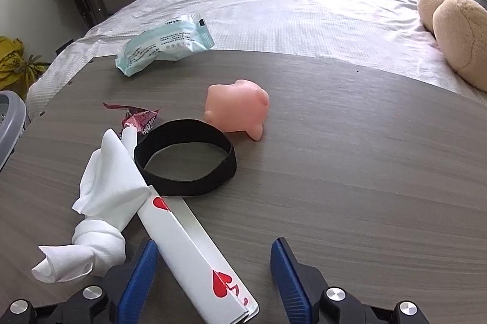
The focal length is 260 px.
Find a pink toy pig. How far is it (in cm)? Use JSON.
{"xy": [236, 107], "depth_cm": 15.5}
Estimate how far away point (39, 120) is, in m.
0.242
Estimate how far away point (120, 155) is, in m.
0.149
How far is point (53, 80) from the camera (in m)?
0.504
